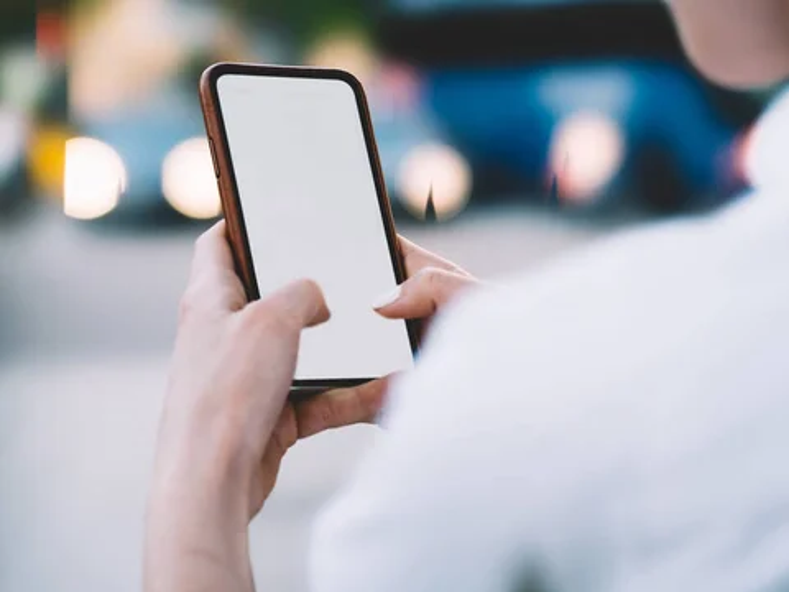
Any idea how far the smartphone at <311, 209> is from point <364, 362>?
0.072 meters
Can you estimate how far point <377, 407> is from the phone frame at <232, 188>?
0.108 meters
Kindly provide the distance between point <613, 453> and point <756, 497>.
0.040 meters
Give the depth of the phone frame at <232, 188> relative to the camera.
0.766 meters
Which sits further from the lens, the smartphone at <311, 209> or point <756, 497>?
the smartphone at <311, 209>
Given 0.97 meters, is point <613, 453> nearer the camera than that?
yes
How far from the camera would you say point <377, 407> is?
0.763 meters
